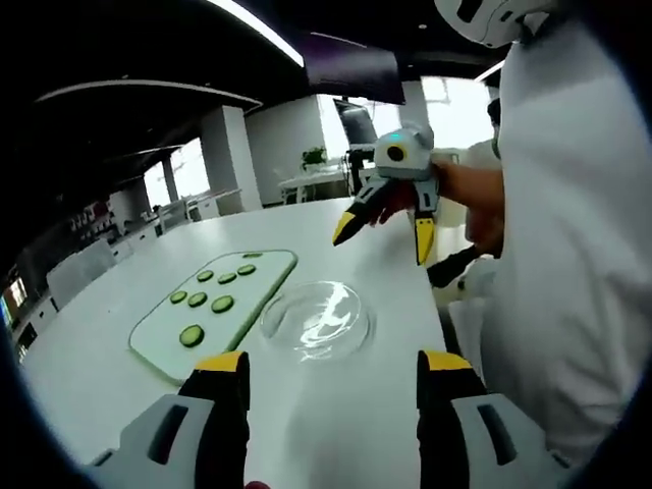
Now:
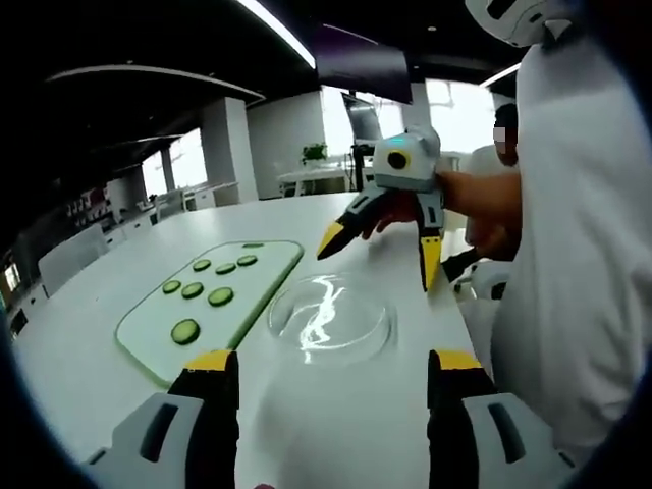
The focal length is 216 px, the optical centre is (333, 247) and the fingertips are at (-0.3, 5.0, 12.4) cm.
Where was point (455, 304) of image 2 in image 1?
[434, 303]
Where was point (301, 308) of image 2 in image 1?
[292, 311]
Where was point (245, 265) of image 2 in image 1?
[244, 274]
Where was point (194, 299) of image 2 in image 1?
[198, 307]
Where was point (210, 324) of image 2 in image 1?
[213, 329]
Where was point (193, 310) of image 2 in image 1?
[198, 317]
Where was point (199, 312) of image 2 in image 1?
[203, 318]
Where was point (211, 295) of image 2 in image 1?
[214, 303]
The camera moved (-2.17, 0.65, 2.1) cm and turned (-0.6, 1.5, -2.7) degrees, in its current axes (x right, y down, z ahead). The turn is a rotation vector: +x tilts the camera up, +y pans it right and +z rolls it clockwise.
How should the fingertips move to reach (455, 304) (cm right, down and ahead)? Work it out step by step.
Same point in image 1: (434, 303)
Lens distortion: too large to triangulate
Depth: about 17.9 cm
Right of the camera: about 11.9 cm
Down from the camera: about 5.5 cm
Offset = (right, down, depth) - fingertips = (11.9, 5.5, 17.9) - (-0.3, 5.0, 12.4) = (12.2, 0.5, 5.5) cm
Between the fingers? no
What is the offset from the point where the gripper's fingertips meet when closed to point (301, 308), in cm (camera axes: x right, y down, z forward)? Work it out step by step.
Same point in image 1: (292, 311)
Lens distortion: small
Without the rotation = (292, 311) rotated by (0.6, -1.5, 2.7) degrees = (283, 307)
Disparity in x = 283 - 301 = -18 px
Pixels from centre = 283 - 333 = -50 px
Depth = (focal length * move right - pixels from centre * move ahead) / disparity = (216 * (-2.17) - (-50) * 2.1) / (-18) = (-468.72 - (-105)) / (-18) = -363.72 / (-18) = 20.2 cm
Right of the camera: about -3.1 cm
Down from the camera: about 5.9 cm
Offset = (right, down, depth) - fingertips = (-3.1, 5.9, 20.2) - (-0.3, 5.0, 12.4) = (-2.8, 0.9, 7.8) cm
Between the fingers? no
